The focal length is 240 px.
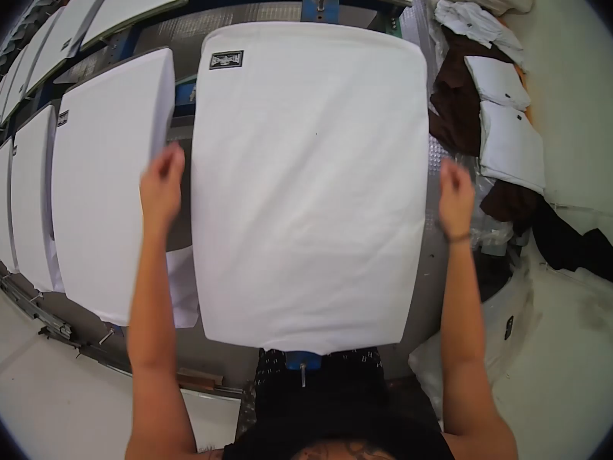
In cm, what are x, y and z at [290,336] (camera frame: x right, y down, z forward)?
(-3.0, 20.2, 41.5)

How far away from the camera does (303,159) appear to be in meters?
0.358

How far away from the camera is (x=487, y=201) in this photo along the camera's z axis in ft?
3.768

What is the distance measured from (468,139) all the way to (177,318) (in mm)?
1515

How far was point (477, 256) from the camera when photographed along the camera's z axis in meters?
1.125

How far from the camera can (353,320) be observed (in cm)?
41.2

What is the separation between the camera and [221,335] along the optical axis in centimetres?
41.2

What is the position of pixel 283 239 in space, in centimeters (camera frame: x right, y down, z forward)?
(-3.7, 1.5, 37.9)

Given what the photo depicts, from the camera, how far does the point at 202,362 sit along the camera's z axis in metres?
1.363

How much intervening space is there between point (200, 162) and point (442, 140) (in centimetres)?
133.0

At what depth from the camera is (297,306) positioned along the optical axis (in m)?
0.403

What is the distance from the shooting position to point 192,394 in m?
1.360

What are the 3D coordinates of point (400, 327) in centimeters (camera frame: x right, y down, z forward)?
(19.2, 19.9, 42.7)

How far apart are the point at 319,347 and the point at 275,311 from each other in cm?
12.1

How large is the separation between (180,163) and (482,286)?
1.477 m

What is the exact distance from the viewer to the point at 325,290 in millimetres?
398
